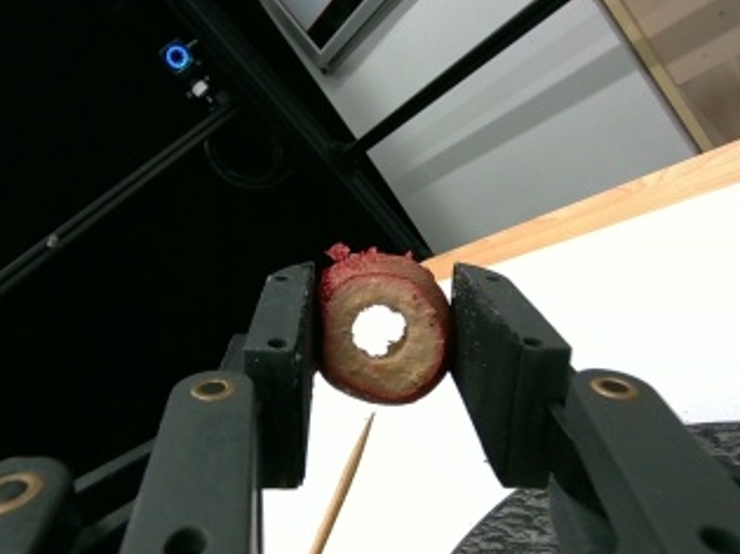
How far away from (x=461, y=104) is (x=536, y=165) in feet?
0.900

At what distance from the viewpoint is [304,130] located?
139.0 cm

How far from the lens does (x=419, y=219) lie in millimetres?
1779

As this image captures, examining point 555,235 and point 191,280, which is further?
point 191,280

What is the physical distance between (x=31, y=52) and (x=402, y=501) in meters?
1.319

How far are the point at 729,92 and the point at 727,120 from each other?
9.6 centimetres

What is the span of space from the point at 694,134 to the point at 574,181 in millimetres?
291

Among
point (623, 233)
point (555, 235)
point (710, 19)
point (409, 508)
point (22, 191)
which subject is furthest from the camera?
point (710, 19)

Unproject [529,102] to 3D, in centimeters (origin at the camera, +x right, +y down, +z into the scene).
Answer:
(42.1, -46.4, 137.0)

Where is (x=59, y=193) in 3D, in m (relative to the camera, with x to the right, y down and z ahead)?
(-0.701, -0.189, 1.113)

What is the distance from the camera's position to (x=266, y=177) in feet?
4.684

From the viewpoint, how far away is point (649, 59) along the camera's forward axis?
1.204m

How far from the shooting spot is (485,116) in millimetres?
1452

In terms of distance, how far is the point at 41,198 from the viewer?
1.088m

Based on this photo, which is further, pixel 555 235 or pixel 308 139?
pixel 308 139

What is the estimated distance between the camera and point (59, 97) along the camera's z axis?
1147 mm

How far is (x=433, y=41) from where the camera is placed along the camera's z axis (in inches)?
52.53
